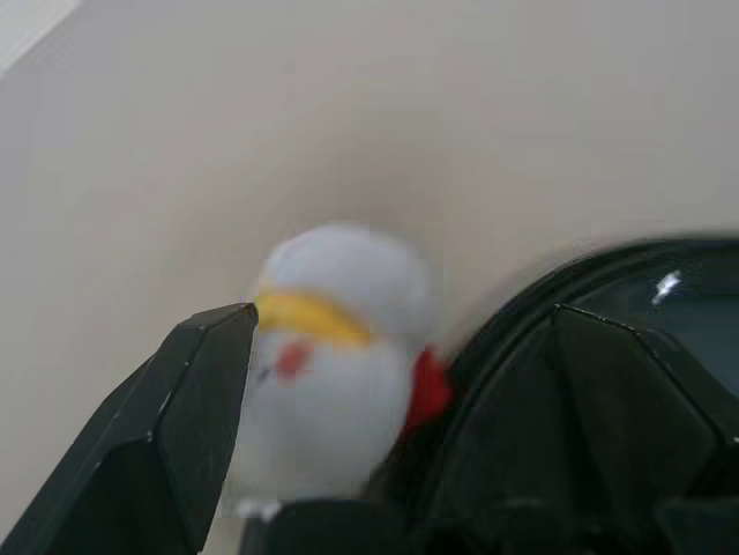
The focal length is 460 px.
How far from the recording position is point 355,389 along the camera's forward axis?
0.316 ft

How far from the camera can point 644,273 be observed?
122 mm

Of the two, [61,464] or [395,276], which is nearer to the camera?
[61,464]

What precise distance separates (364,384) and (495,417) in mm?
34

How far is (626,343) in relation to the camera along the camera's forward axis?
7.8 cm

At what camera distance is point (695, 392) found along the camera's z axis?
0.211 ft

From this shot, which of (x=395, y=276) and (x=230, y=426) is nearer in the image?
(x=230, y=426)

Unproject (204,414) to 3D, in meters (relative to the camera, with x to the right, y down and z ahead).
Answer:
(-0.026, 0.021, 0.072)

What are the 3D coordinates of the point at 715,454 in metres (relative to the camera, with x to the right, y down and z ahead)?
(0.046, 0.023, 0.060)

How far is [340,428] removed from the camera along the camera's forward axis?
3.70 inches

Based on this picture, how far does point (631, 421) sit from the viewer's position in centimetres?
7.5

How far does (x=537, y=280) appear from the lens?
0.131 metres

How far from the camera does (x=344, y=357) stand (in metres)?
0.099

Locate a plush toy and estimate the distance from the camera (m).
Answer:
(334, 359), 0.098 m

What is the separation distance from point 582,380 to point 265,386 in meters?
0.066

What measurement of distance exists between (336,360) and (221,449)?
30 millimetres
